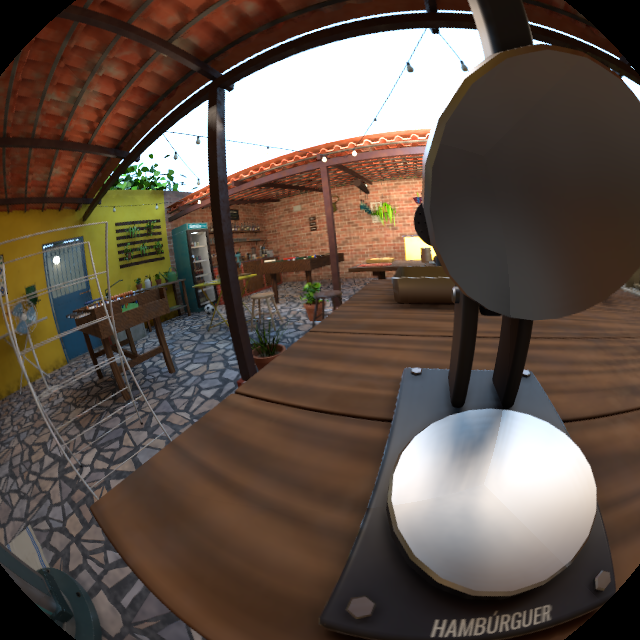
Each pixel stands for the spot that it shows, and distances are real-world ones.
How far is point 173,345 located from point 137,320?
1.472 metres

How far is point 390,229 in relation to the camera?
628.4 cm

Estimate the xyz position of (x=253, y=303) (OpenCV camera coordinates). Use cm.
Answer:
(-87.4, -21.7, 310.2)

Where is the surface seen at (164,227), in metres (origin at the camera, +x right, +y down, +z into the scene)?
(-3.391, -2.017, 4.271)

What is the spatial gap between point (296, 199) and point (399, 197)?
3197 millimetres

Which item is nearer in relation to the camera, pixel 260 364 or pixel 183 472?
pixel 183 472

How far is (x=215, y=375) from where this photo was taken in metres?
2.030

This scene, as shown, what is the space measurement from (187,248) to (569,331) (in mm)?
5402

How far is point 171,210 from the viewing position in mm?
4169

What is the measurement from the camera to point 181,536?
0.069 meters

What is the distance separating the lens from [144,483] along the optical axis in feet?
0.315

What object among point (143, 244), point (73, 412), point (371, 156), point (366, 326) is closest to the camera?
point (366, 326)

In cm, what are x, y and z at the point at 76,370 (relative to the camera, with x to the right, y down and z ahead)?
(-356.2, 73.9, 220.9)

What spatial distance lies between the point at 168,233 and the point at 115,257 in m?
1.405

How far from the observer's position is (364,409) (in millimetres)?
163

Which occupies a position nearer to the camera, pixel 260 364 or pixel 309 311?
pixel 260 364

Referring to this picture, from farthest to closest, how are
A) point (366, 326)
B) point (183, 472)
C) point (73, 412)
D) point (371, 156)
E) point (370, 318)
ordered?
point (371, 156)
point (73, 412)
point (370, 318)
point (366, 326)
point (183, 472)

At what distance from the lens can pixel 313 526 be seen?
8.1cm

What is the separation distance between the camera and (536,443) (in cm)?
7.5

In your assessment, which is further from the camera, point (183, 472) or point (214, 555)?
point (183, 472)

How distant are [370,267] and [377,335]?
192.9 cm

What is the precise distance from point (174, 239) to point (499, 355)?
575.1cm

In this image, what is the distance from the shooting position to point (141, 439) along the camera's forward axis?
45.74 inches
